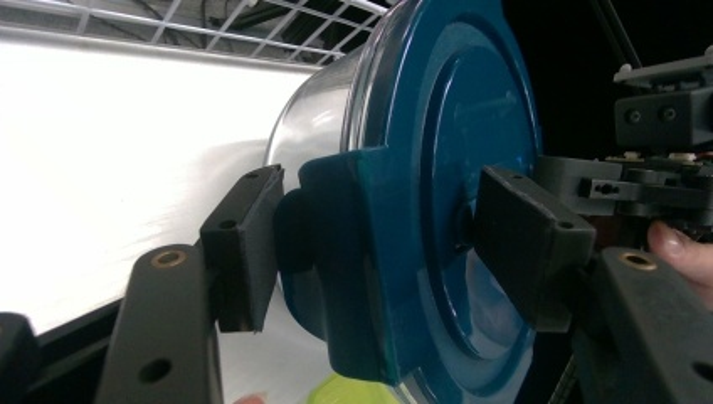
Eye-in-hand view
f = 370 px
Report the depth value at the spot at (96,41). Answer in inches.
The spot at (96,41) sits about 5.3 inches away.
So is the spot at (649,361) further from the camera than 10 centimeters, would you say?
No.
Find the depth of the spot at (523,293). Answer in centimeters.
About 8.5 centimeters.
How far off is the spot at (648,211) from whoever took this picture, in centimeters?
It's 16.8 centimeters away.
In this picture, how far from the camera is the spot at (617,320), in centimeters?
About 5.7 centimeters from the camera.
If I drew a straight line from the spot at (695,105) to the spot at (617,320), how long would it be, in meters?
About 0.213 meters apart.
